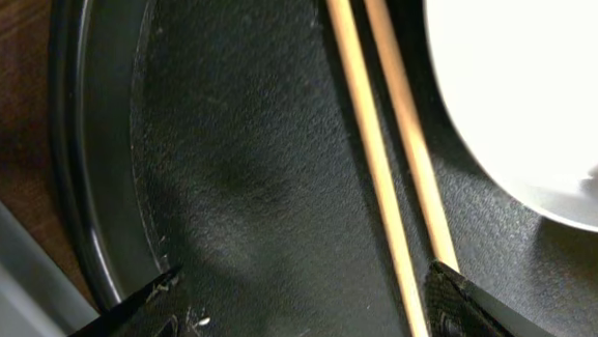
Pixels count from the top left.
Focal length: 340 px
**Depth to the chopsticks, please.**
Its depth is about 0.124 m.

